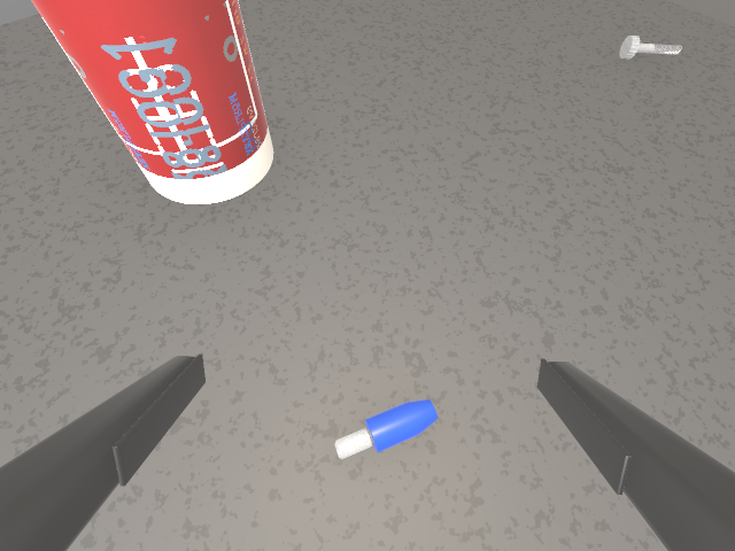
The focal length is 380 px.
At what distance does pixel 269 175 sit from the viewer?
17.6 centimetres

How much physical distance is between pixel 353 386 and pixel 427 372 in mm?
26

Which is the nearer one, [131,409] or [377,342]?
[131,409]

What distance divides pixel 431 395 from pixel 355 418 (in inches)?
1.02

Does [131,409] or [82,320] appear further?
[82,320]

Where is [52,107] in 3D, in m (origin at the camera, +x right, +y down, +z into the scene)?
(-0.165, -0.088, 0.198)

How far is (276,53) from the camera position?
0.750 ft

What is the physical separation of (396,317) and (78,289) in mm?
120

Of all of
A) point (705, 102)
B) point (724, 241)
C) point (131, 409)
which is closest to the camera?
point (131, 409)

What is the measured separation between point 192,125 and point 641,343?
0.178 m

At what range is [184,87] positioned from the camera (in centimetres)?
12.3

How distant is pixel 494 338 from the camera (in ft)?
0.448

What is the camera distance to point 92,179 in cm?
17.2

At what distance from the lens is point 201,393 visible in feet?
0.408

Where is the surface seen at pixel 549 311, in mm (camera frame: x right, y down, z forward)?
(68, 14, 142)

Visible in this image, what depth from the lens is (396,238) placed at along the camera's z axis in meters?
0.159

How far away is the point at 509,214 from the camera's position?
167mm
